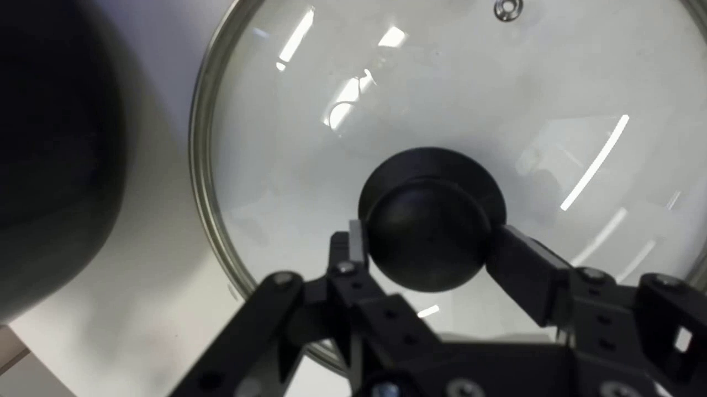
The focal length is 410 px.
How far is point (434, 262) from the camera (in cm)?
16.0
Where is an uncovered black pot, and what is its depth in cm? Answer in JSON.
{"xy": [53, 165], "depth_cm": 16.7}
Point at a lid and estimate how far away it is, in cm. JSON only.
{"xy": [441, 100], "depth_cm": 18.6}
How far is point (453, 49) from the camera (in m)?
0.177
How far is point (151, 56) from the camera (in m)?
0.212
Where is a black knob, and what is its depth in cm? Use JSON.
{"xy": [430, 243], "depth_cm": 15.8}
